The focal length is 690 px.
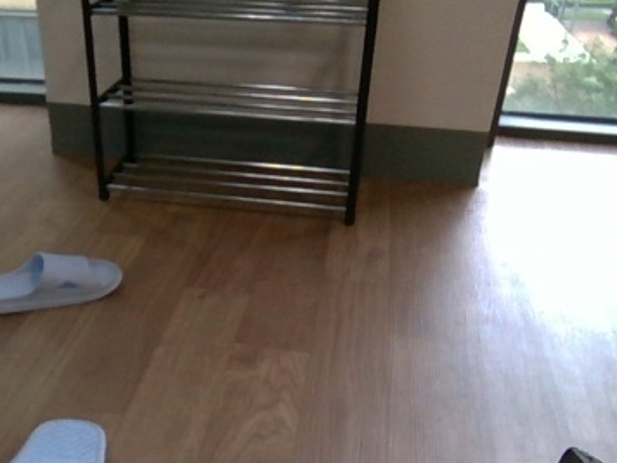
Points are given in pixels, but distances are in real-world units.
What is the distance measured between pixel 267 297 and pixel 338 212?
0.36 meters

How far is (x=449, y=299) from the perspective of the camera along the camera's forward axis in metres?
1.14

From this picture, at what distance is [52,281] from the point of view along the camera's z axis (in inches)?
41.12

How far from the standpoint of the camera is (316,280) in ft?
3.79

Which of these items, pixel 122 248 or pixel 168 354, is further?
pixel 122 248

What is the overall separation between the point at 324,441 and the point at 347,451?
0.100ft

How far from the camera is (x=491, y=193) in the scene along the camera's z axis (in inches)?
60.26

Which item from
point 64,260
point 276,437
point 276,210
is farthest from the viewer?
point 276,210

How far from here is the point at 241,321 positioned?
102.4 cm

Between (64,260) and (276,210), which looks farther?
(276,210)

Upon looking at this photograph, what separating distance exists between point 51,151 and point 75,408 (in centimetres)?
92.5

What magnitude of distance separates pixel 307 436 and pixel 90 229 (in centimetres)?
64.3

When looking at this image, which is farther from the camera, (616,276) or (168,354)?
(616,276)

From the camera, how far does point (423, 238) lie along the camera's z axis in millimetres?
1321

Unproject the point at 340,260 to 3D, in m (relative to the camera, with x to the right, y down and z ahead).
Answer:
(0.053, 0.053, 1.222)

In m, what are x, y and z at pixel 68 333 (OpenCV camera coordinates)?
(-0.345, 0.146, 0.953)

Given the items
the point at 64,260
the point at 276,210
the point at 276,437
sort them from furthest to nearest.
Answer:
the point at 276,210 > the point at 64,260 > the point at 276,437

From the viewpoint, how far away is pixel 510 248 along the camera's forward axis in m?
1.31

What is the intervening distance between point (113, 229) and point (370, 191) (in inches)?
21.58

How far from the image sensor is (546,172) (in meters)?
1.65

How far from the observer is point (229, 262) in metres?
1.19

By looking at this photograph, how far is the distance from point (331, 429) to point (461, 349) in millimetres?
270

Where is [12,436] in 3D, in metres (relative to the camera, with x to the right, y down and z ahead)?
(-0.350, 0.242, 0.762)
